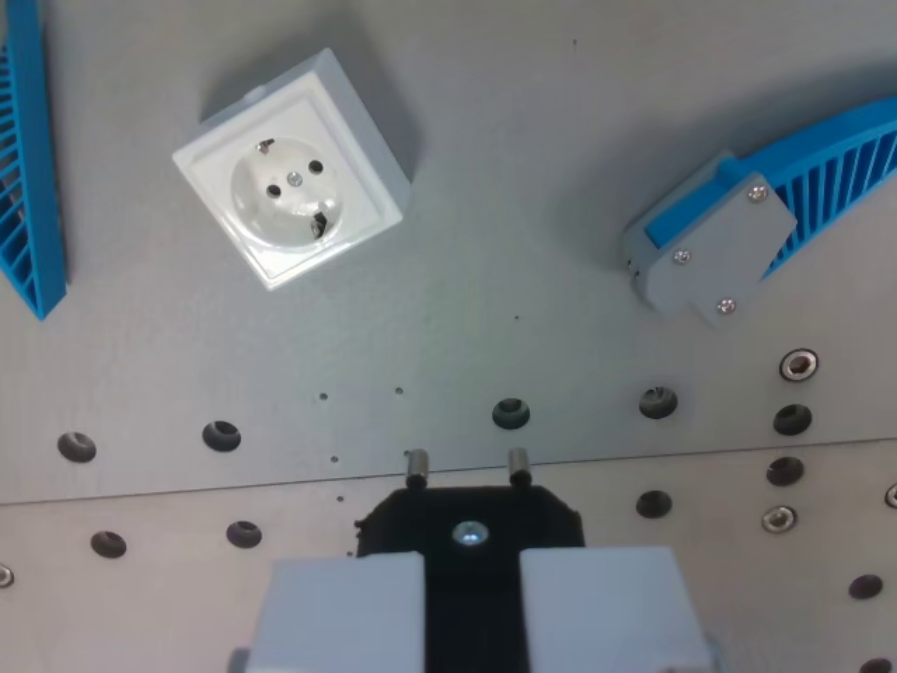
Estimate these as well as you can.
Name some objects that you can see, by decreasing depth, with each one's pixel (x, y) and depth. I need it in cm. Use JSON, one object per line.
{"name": "blue ribbed plastic part", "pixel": [31, 244], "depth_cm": 33.6}
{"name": "blue ribbed plastic part", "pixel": [824, 168], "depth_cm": 32.7}
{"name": "white power socket", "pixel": [297, 173], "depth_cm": 31.9}

